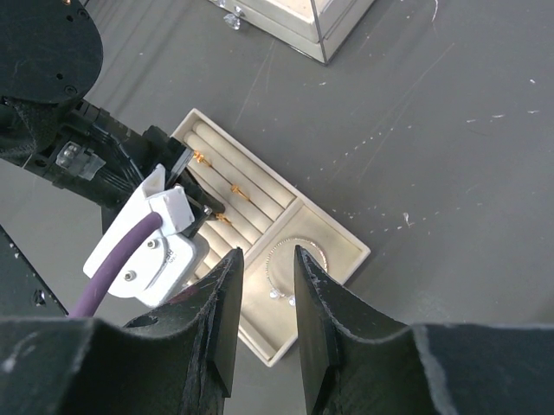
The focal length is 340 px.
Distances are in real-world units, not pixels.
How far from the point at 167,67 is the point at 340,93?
214 mm

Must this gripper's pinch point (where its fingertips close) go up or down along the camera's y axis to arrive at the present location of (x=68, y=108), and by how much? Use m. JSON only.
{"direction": "up", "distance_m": 0.068}

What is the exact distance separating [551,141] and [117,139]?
13.51 inches

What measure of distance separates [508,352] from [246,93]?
37.2cm

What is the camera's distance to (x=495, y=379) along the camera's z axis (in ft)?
0.102

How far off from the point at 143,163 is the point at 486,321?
292mm

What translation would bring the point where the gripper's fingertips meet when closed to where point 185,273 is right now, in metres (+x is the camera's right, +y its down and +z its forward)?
(-0.042, 0.012, 0.021)

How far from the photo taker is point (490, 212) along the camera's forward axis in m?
0.289

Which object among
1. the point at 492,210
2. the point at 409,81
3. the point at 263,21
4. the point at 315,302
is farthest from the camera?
the point at 263,21

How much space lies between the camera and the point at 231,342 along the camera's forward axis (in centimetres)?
10.8

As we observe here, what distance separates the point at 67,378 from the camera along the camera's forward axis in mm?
30

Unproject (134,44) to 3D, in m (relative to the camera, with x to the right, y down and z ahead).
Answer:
(-0.181, -0.211, 0.427)

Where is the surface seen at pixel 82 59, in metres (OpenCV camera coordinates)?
(-0.083, -0.065, 0.144)

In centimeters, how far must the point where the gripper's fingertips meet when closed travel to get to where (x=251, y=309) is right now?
19.2

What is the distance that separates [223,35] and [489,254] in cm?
35.9

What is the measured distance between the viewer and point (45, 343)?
0.106 ft

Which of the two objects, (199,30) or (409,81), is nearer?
(409,81)

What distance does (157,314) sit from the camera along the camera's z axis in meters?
0.080

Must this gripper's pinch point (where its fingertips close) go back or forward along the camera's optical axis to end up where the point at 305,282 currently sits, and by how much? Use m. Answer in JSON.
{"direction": "back", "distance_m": 0.043}

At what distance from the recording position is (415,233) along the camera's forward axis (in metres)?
0.301

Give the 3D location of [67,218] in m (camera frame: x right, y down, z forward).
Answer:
(-0.254, 0.010, 0.406)

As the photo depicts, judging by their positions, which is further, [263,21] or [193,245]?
[263,21]

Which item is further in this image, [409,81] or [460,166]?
[409,81]

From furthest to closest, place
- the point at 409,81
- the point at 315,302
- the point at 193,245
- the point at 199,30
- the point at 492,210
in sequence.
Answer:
the point at 199,30, the point at 409,81, the point at 492,210, the point at 193,245, the point at 315,302

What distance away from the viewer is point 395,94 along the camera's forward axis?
1.078 feet

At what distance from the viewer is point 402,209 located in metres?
0.308
